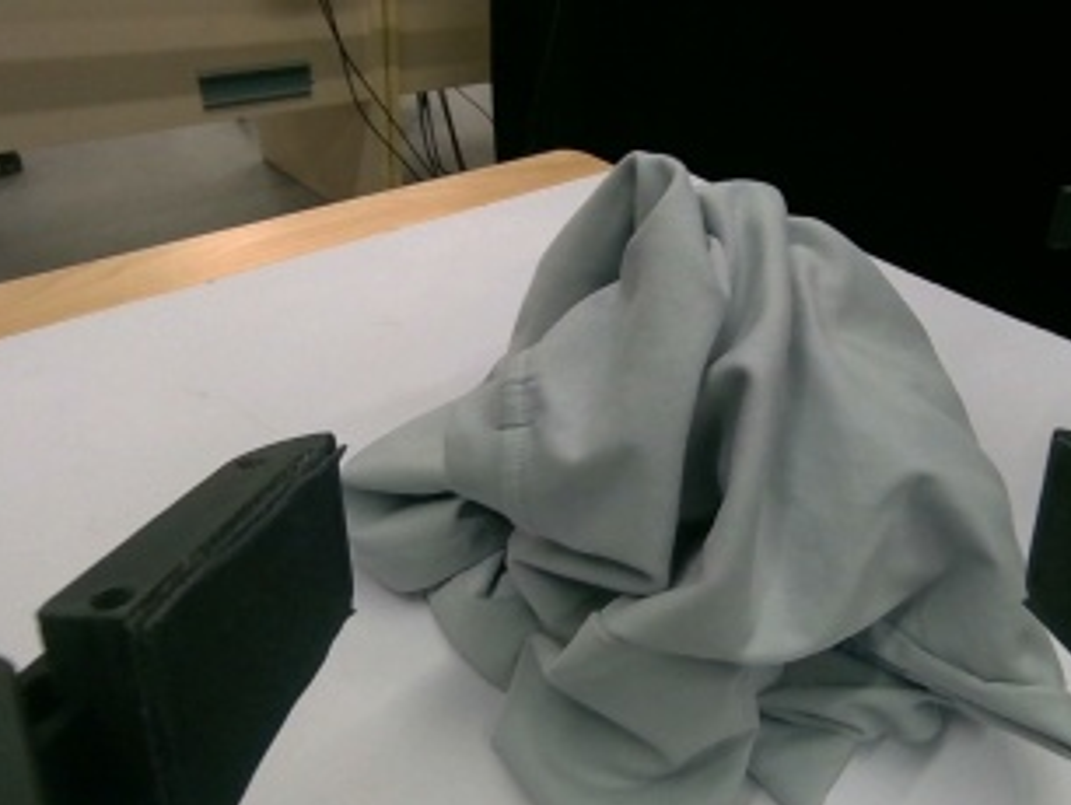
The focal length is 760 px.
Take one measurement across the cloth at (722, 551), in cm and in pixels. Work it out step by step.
Real size ≈ 18.1 cm
Edges: (502, 710), (950, 387)
Size in the image = √((950 - 502)² + (710 - 387)²) = 552 px
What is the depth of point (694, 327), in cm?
20.0
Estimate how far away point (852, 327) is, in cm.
25.3
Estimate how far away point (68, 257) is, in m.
1.44
